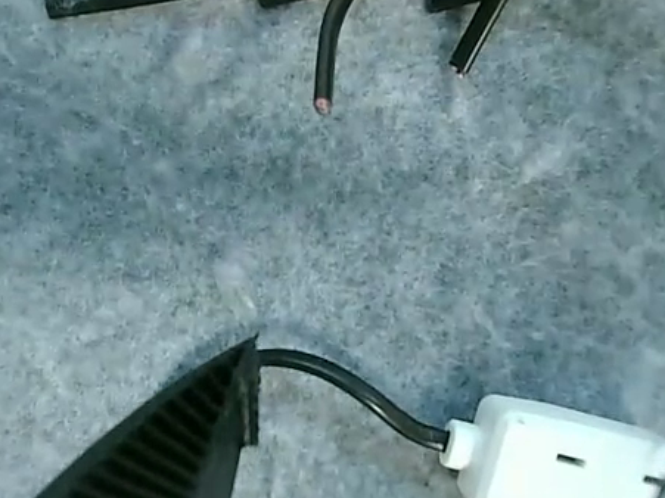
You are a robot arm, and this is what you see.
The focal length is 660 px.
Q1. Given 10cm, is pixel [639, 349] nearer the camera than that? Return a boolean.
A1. False

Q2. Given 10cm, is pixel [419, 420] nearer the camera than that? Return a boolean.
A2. False

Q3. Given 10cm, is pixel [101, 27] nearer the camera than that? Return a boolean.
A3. False

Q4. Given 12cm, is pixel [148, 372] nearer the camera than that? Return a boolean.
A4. False

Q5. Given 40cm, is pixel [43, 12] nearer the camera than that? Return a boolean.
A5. True

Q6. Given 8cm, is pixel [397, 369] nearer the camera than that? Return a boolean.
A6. False

